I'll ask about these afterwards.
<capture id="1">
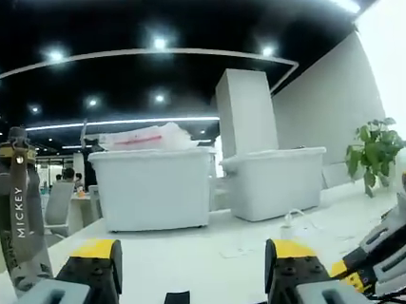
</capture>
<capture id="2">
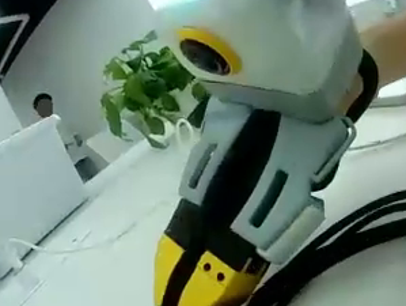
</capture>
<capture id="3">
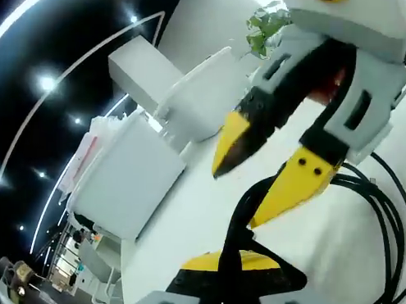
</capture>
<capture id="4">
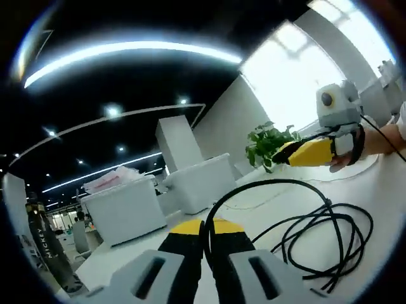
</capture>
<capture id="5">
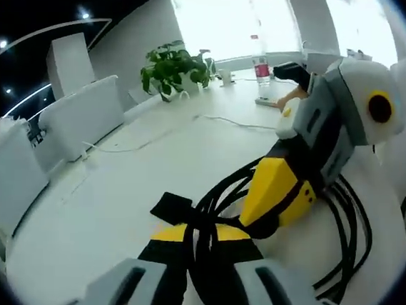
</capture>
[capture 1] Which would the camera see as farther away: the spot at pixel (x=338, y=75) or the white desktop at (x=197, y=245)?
the spot at pixel (x=338, y=75)
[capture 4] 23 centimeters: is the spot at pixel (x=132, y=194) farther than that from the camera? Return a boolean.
true
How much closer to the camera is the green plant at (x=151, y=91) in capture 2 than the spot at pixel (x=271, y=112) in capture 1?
237 centimeters
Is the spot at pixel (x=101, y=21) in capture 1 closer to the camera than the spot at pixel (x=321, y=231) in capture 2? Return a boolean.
false
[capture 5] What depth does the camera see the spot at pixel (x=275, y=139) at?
22 centimeters
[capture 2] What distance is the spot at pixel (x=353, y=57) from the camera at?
11 centimeters
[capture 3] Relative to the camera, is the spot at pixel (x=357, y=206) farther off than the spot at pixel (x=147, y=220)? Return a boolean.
false
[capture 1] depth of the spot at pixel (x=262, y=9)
203 centimeters
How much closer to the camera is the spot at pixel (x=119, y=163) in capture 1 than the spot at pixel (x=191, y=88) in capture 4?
218 centimeters
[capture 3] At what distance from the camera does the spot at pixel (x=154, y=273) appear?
30 centimeters
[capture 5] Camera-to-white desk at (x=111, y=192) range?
22 centimeters
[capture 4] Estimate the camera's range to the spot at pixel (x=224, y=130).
354 centimeters
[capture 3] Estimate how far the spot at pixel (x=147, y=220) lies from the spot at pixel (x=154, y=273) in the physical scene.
27 centimeters
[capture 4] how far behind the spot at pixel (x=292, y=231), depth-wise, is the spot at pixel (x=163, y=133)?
288 centimeters
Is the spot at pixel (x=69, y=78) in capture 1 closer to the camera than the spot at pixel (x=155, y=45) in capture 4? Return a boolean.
false
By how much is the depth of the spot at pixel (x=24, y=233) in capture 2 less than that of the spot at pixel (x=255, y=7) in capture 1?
147 centimeters
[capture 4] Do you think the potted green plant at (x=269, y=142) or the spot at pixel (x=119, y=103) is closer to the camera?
the potted green plant at (x=269, y=142)
